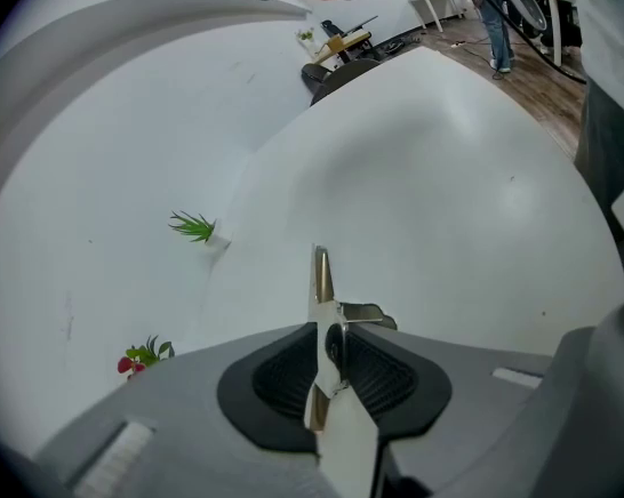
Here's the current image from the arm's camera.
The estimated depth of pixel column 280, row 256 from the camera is 9.4 inches.
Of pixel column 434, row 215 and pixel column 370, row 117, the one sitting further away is pixel column 370, row 117.
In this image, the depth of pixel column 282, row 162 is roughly 13.7 inches.
